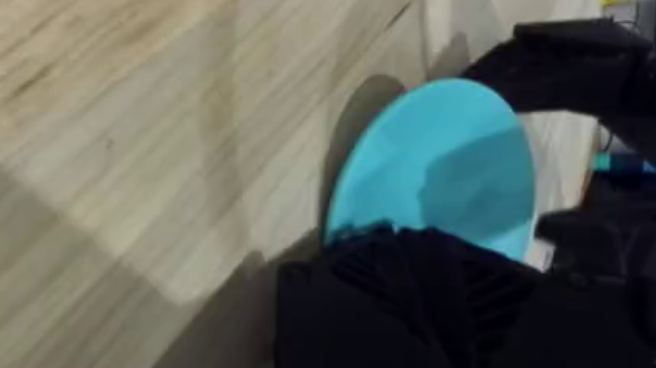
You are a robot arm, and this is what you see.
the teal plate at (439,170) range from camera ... 20.9 cm
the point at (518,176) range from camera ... 22.6 cm
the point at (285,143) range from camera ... 17.2 cm
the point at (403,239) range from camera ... 17.9 cm
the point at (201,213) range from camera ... 13.9 cm
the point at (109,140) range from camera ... 11.4 cm
